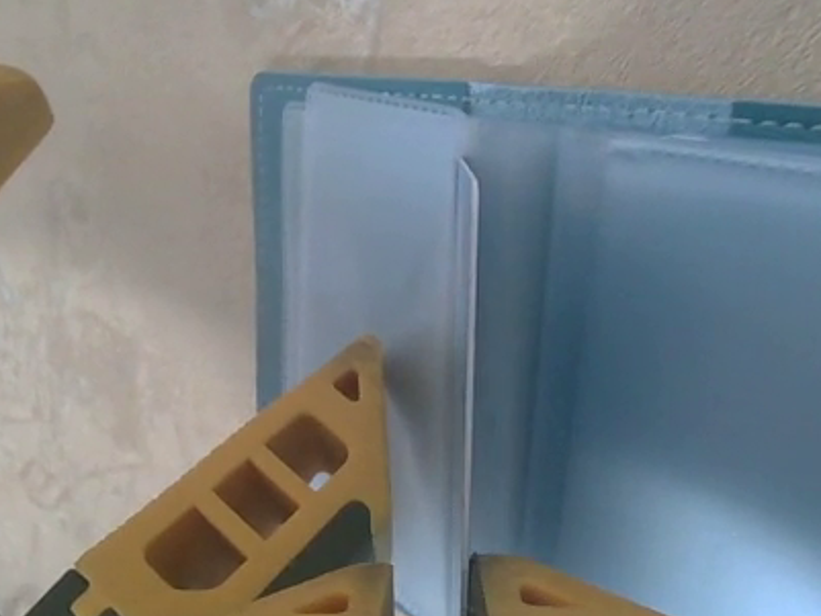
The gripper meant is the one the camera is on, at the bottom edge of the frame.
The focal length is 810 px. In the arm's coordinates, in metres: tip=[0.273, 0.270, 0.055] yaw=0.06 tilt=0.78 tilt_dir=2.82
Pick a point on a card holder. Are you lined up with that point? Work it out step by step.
Card holder: at (764, 393)
Going straight down, the gripper lands at: (615, 491)
Offset right in the picture ≈ 0.021 m
Offset up in the picture ≈ 0.021 m
Picture right, in the arm's axes = (cos(yaw), sin(yaw)) = (cos(0.06), sin(0.06)) = (0.998, 0.060)
Picture up, in the arm's axes = (-sin(yaw), cos(yaw)) = (-0.060, 0.998)
Move = offset right × picture right + offset up × picture up = 0.021 × (0.998, 0.060) + 0.021 × (-0.060, 0.998) = (0.020, 0.022) m
Goal = tip + move = (0.273, 0.270) + (0.020, 0.022) = (0.293, 0.292) m
Length of the move = √(0.020² + 0.022²) = 0.030 m
Lined up (within 0.02 m)? 0.030 ≥ 0.02, so no
